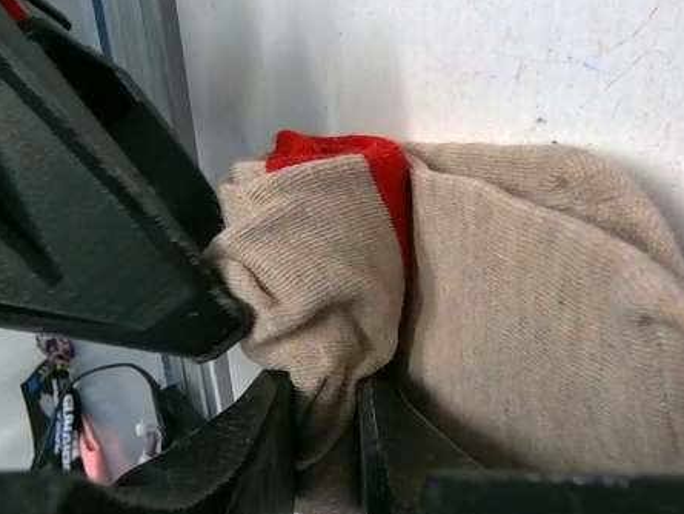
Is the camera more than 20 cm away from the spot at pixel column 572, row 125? no
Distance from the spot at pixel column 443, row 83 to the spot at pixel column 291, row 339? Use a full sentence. The direct distance between the spot at pixel column 291, row 339 and the spot at pixel column 443, row 83 works out to 5.7 cm.
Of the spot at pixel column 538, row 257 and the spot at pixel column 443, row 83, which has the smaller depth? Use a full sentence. In the comparison between the spot at pixel column 538, row 257 and the spot at pixel column 443, row 83, the closer to the camera is the spot at pixel column 538, row 257.
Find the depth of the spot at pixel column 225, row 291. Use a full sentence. The distance from the camera to the spot at pixel column 225, row 291 is 11.8 cm.
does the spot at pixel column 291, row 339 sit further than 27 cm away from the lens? no
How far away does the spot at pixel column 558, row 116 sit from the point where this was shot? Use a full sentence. Looking through the camera, the spot at pixel column 558, row 116 is about 9.6 cm away.
